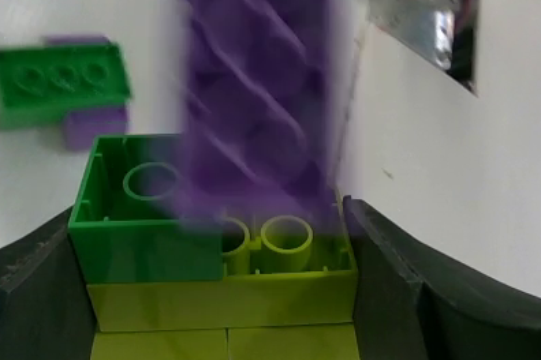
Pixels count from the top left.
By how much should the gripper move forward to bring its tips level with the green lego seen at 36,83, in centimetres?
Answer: 10.5 centimetres more.
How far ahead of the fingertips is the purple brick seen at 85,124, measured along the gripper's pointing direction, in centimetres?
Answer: 10.0 centimetres ahead.
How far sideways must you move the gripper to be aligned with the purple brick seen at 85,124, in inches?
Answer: 3.0 inches to the left, roughly.
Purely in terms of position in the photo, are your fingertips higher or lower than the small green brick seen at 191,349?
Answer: In the photo, the fingertips appear higher than the small green brick seen at 191,349.
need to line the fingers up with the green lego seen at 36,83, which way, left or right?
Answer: The green lego seen at 36,83? left.
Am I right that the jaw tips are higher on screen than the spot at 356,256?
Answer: Yes.
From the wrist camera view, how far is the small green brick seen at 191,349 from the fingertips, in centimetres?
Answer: It's 3.7 centimetres.
